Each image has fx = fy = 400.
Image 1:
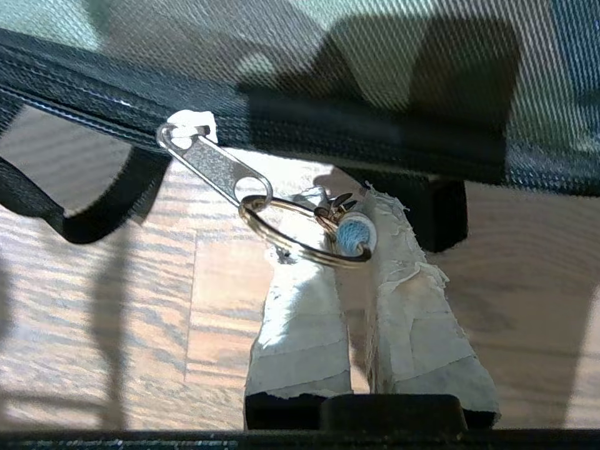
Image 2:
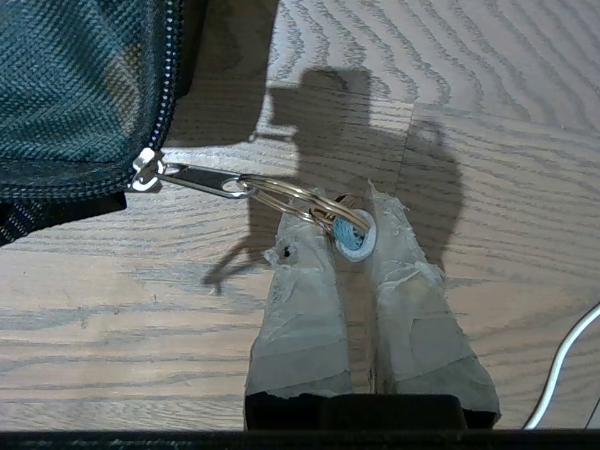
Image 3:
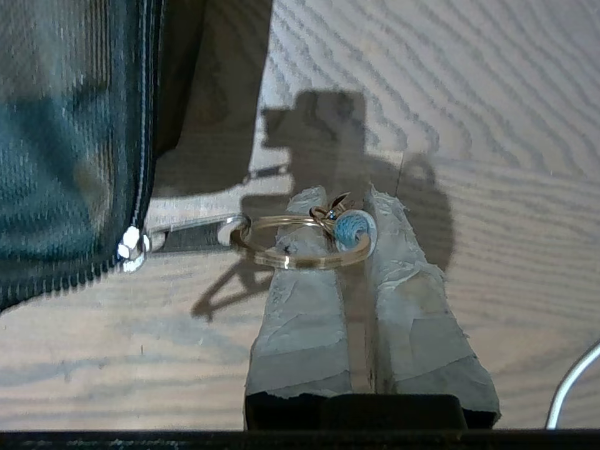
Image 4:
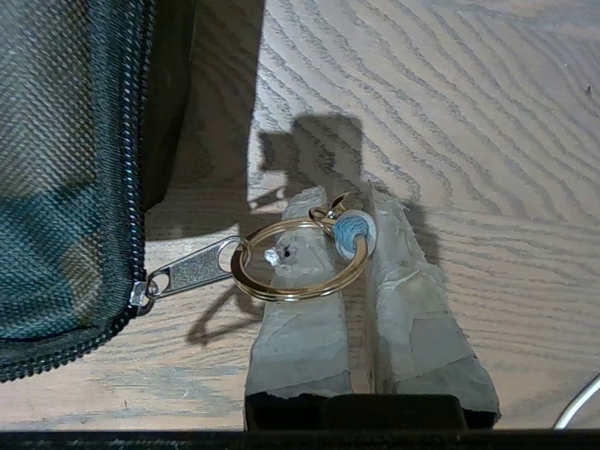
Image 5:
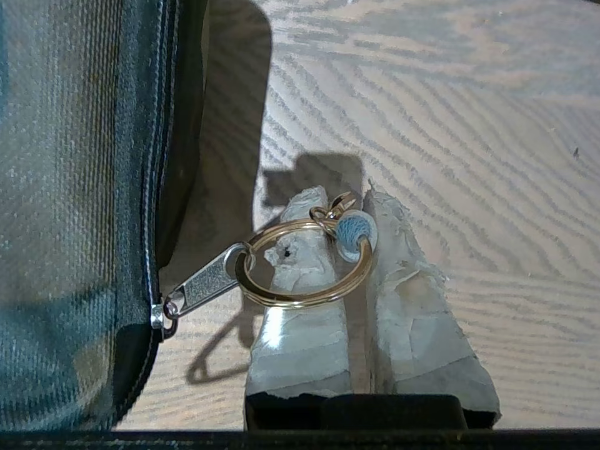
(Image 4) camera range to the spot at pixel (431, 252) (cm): 29.3
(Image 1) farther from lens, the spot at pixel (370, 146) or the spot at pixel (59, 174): spot at pixel (59, 174)
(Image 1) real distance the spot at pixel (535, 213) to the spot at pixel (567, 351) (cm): 11.8
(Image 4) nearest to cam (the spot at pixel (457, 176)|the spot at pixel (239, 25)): spot at pixel (239, 25)
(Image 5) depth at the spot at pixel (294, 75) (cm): 26.1
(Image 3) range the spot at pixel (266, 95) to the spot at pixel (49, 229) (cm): 17.9
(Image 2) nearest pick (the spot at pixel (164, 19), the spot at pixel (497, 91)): spot at pixel (164, 19)
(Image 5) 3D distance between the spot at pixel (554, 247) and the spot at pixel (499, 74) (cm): 14.0
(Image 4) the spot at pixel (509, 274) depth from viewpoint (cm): 30.7
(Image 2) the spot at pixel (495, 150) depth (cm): 29.2
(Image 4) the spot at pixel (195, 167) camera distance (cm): 25.4
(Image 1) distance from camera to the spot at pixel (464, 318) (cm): 29.5
